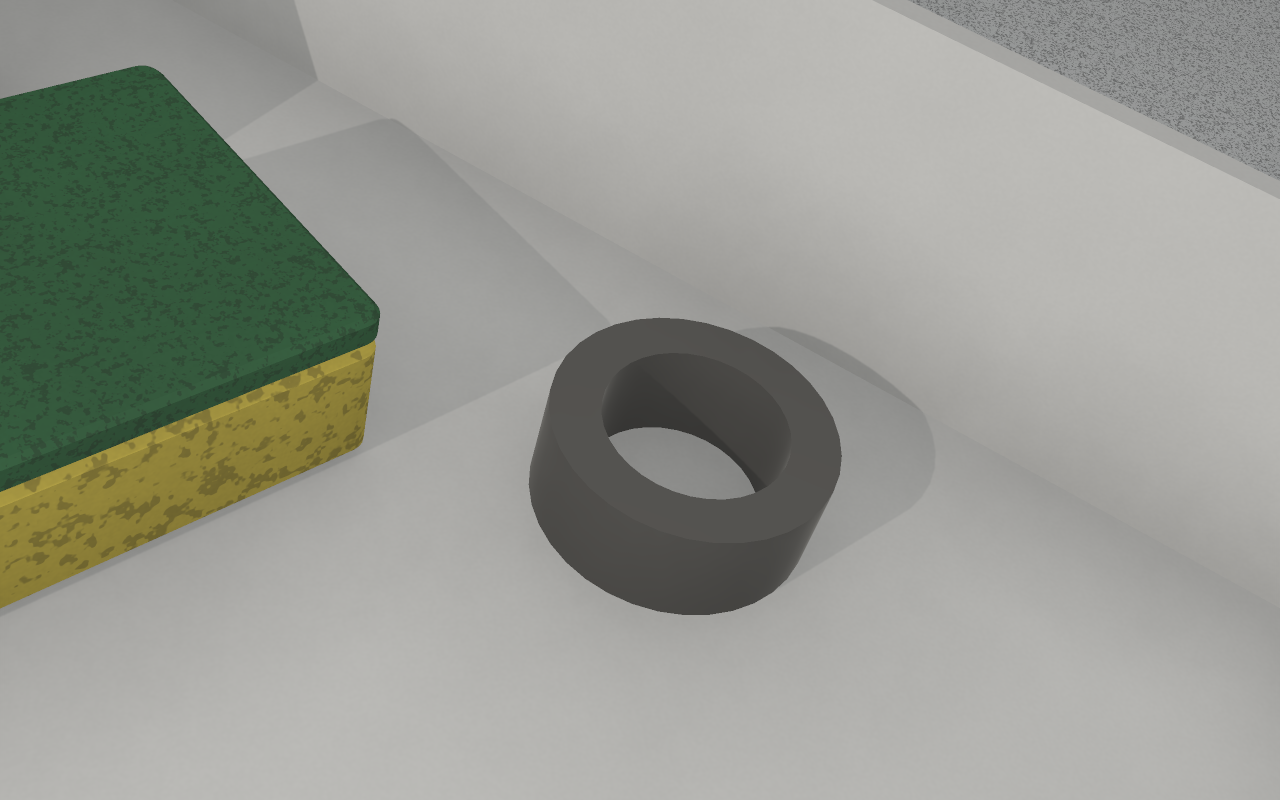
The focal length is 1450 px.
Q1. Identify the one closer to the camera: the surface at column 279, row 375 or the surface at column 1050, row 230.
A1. the surface at column 279, row 375

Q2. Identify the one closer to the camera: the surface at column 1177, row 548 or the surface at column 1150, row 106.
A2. the surface at column 1177, row 548

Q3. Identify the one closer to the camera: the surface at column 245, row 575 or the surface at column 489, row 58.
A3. the surface at column 245, row 575

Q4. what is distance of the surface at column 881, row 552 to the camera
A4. about 25.1cm

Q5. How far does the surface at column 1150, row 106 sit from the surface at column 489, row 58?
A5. about 174.6cm

